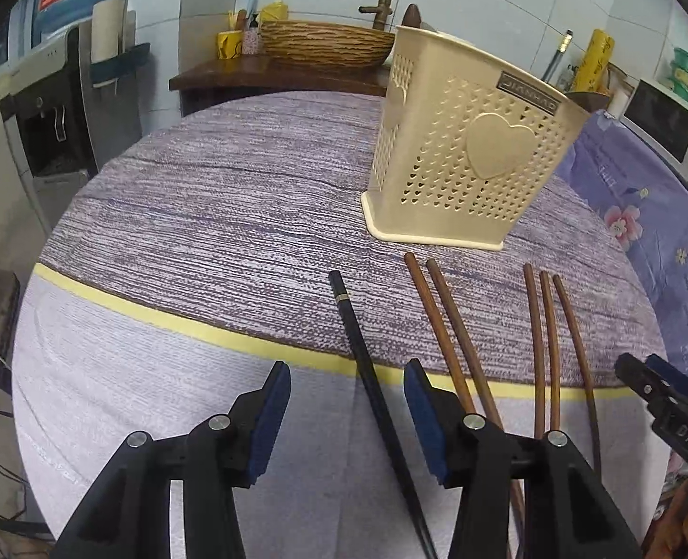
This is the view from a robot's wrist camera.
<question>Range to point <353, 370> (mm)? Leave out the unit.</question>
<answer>156</answer>
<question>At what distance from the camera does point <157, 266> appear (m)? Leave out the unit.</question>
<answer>0.176</answer>
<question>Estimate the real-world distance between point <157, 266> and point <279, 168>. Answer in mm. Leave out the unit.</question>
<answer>149</answer>
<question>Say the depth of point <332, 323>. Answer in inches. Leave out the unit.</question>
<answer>6.8</answer>
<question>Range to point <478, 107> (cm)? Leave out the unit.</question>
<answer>13.7</answer>
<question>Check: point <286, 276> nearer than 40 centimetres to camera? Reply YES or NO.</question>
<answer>YES</answer>
